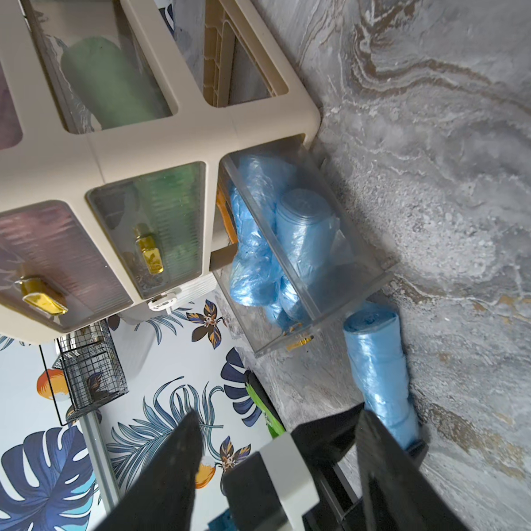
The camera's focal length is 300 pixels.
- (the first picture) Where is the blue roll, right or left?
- right
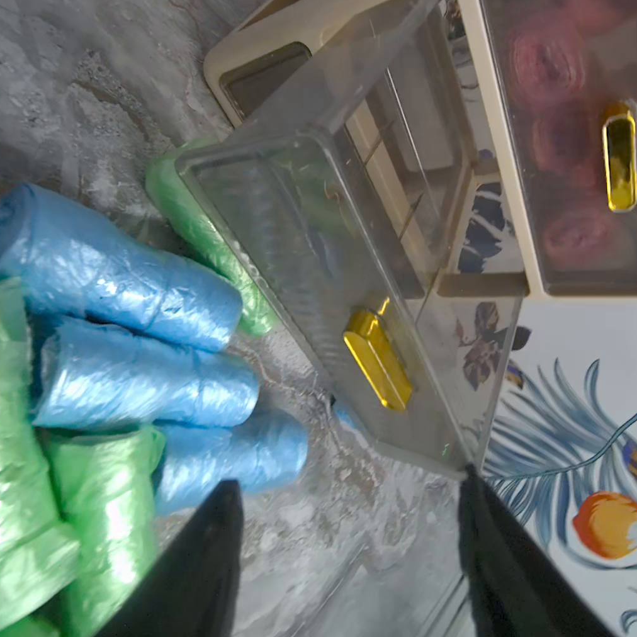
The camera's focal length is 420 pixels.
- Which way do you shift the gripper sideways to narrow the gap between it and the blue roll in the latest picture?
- left
